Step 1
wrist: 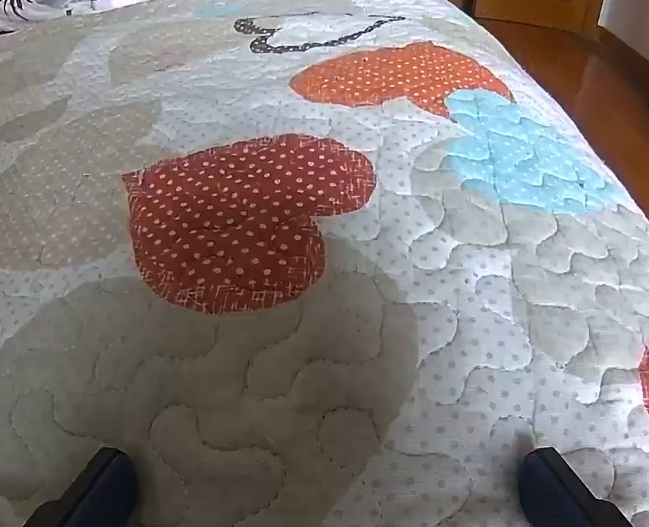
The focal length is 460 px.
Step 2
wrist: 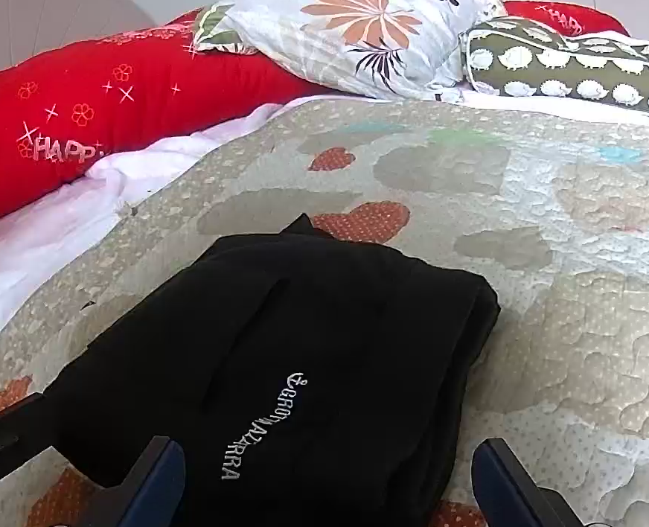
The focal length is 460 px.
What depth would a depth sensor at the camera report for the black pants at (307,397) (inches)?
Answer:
7.5
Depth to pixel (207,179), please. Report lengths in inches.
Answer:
19.7
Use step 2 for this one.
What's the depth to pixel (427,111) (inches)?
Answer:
21.7
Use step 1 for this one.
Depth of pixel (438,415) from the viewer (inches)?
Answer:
4.3
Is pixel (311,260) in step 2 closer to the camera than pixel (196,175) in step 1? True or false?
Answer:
False.
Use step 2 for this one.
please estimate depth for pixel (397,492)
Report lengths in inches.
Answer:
5.9
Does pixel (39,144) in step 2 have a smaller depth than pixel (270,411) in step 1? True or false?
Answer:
False.
